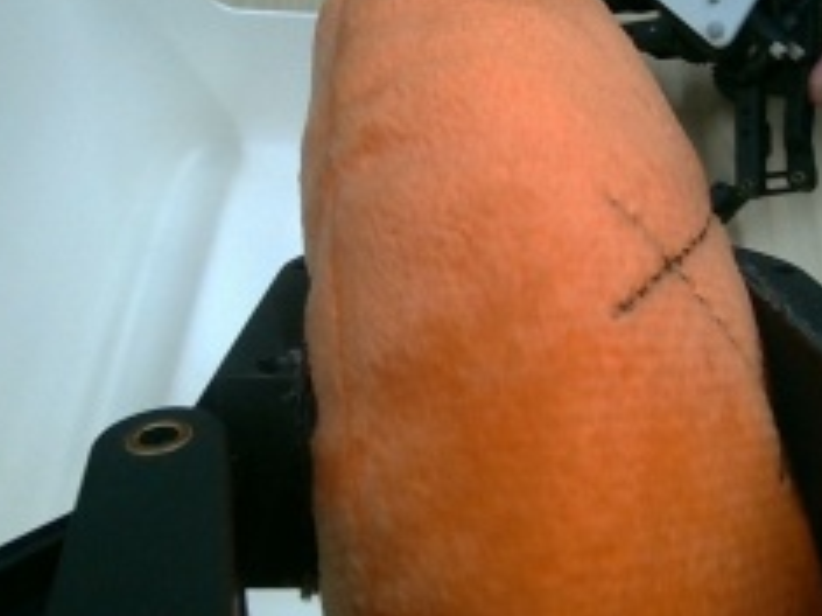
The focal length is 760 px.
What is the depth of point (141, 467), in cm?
6.4
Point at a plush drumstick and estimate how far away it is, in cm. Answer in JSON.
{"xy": [564, 530], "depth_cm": 6.2}
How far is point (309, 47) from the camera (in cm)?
34.6
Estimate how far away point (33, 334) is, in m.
0.291
